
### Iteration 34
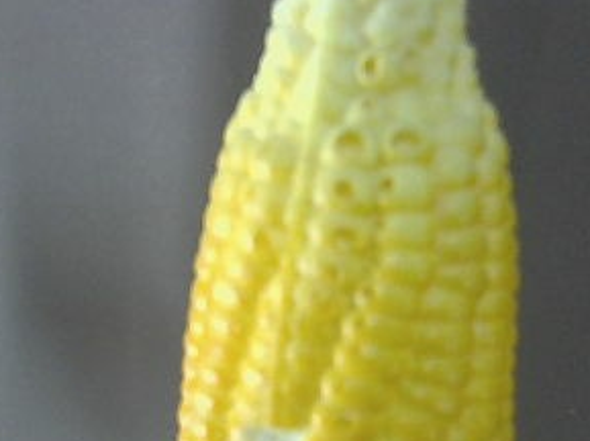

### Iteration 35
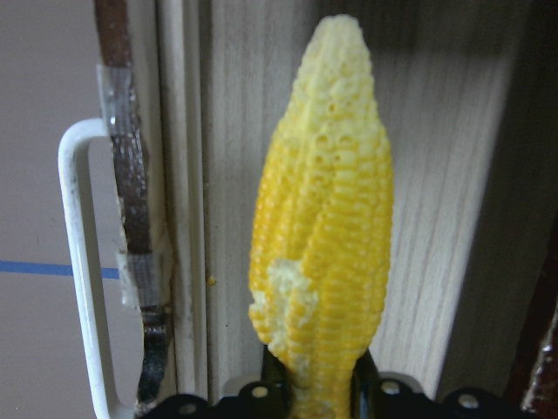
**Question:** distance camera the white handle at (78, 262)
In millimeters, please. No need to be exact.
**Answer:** 180mm

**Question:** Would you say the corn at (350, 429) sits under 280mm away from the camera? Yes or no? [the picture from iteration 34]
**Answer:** yes

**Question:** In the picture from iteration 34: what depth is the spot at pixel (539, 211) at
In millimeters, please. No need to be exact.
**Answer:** 186mm

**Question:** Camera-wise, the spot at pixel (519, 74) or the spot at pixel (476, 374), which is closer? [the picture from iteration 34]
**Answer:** the spot at pixel (476, 374)

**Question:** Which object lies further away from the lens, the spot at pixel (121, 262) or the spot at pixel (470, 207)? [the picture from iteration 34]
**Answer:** the spot at pixel (121, 262)

